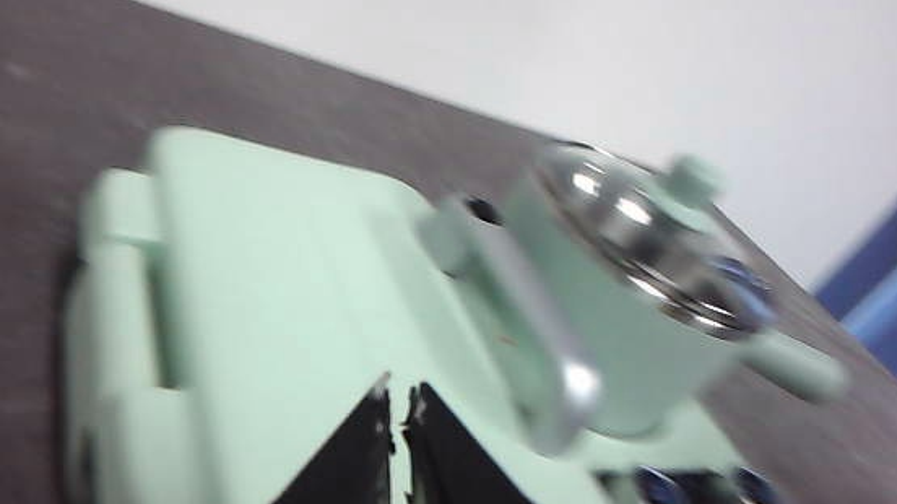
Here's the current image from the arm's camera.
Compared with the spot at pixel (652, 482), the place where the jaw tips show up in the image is higher.
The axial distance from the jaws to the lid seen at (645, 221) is 262 mm.
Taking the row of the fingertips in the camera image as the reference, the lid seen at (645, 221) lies above it.
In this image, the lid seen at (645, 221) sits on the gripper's right.
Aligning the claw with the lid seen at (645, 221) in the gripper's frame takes 128 mm to the right and 61 mm down.
